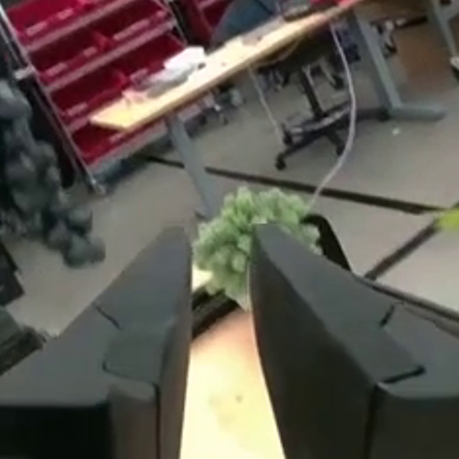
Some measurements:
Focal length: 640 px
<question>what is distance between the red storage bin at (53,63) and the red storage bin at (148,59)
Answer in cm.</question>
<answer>I get 67 centimeters.</answer>
